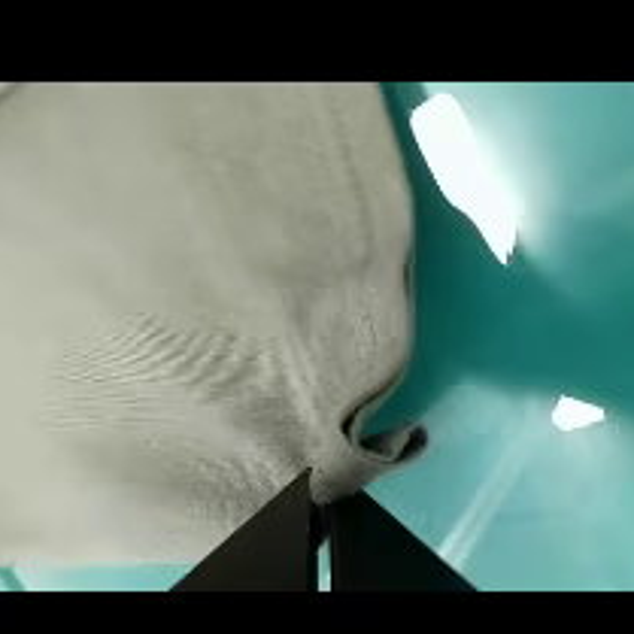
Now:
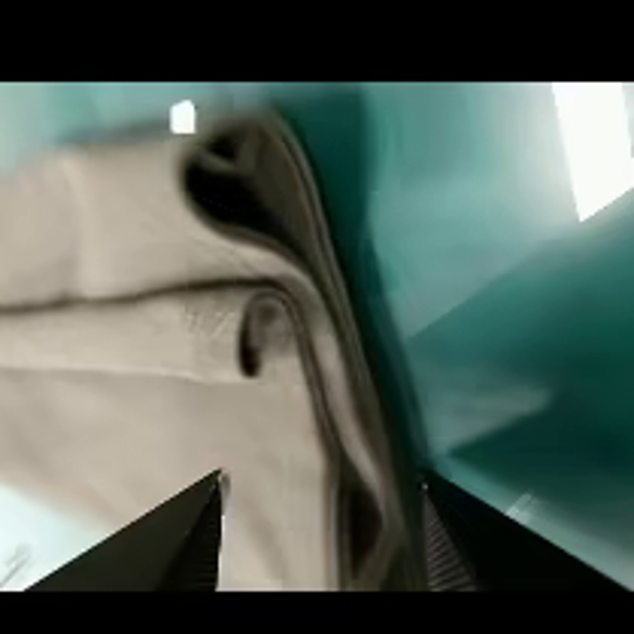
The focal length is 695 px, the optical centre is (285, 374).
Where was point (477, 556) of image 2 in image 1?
on the gripper
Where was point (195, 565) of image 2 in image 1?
on the gripper
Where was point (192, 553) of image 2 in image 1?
on the gripper
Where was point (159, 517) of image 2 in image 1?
on the gripper
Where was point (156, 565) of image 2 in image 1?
on the gripper
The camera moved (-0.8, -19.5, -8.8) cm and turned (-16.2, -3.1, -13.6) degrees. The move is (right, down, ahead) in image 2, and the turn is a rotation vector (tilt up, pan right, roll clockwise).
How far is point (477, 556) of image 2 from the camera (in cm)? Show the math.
In image 1: it moves with the camera, so can't triangulate
Estimated depth: about 14.5 cm
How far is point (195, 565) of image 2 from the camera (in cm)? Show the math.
In image 1: it moves with the camera, so can't triangulate
Estimated depth: about 16.6 cm
